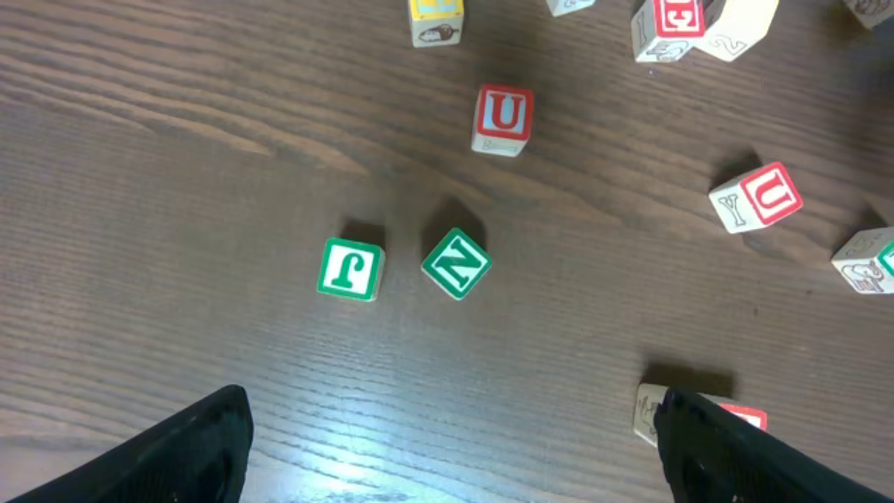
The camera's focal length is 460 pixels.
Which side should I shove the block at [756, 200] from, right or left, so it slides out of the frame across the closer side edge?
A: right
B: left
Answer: B: left
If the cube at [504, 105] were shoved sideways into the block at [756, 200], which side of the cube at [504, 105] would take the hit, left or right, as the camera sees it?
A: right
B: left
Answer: A: right
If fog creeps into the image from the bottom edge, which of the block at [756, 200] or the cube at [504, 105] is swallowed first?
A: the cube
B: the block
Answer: B: the block
